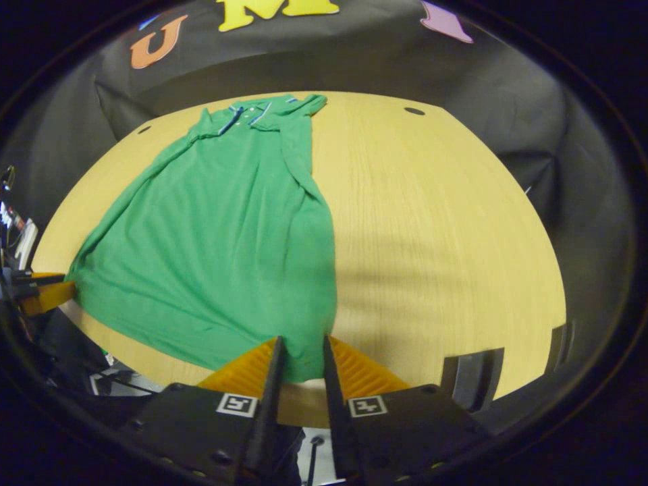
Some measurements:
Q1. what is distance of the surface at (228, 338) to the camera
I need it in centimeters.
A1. Approx. 13.9 centimeters.

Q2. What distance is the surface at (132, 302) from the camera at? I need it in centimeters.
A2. Approx. 14.3 centimeters.

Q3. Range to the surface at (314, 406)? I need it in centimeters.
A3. Approx. 11.2 centimeters.

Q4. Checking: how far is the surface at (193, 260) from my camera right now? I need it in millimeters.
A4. Approx. 175 millimeters.

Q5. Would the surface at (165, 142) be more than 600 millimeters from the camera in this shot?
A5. No.

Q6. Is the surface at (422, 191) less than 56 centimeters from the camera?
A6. Yes.

